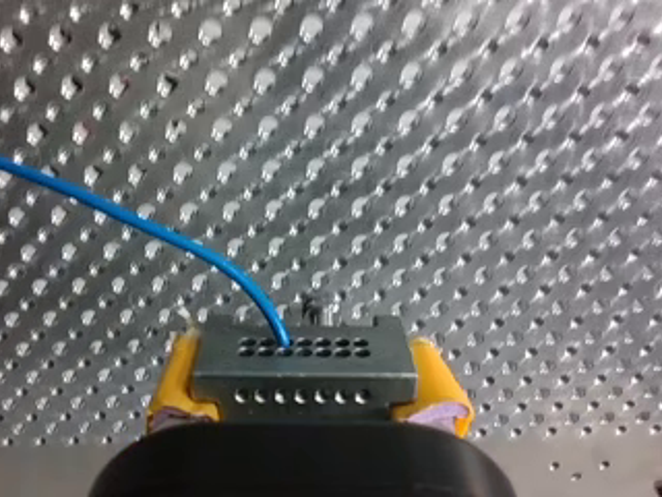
**Question:** Tell me which of the spot at x=404, y=402 and the spot at x=164, y=293 sits nearer to the lens.
**Answer:** The spot at x=404, y=402.

**Question:** Distance to the spot at x=251, y=239 exceeds distance to the grey block connector near x=305, y=363 by how much?
**Answer:** 7.1 in.

**Question:** Tell me the distance from the viewpoint to the spot at x=118, y=417.
**Answer:** 13.9 in.

